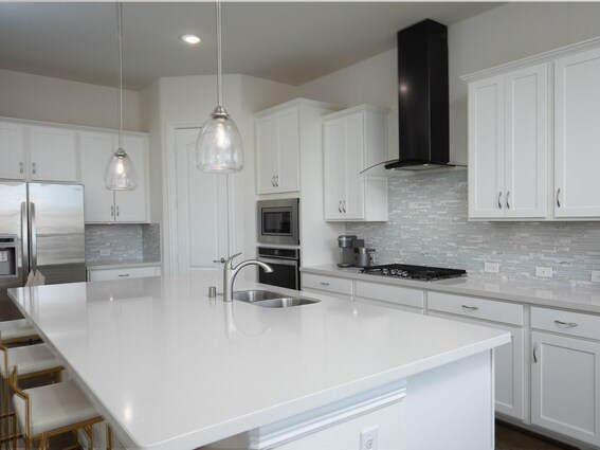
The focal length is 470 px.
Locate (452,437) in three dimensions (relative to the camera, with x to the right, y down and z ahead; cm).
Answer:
(57, 79, 174)

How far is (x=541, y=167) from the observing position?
9.20 feet

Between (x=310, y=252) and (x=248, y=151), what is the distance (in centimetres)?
132

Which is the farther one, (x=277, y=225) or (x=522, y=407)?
(x=277, y=225)

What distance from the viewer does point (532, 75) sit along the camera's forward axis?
284 cm

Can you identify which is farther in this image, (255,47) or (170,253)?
(170,253)

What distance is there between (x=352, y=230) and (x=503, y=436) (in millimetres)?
2345

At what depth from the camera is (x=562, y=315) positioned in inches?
98.3

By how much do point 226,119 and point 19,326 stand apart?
193 cm

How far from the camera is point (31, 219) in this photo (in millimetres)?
4201

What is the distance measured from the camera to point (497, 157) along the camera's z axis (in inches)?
120

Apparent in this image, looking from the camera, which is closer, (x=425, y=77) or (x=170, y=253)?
(x=425, y=77)

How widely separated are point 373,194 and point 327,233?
2.22 feet

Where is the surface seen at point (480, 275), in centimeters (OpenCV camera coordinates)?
(135, 38, 349)

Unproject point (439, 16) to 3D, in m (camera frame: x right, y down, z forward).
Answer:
(1.05, -1.57, 3.53)

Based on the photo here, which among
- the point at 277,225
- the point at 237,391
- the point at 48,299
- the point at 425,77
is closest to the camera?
the point at 237,391

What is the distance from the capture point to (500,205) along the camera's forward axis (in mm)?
3038

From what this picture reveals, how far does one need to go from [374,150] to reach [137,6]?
216 cm

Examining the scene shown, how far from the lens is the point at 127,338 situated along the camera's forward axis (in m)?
1.75

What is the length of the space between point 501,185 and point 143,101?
4.13 metres

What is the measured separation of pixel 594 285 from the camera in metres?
2.84

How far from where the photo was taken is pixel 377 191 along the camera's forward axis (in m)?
4.16

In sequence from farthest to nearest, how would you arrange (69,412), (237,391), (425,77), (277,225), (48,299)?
(277,225)
(425,77)
(48,299)
(69,412)
(237,391)
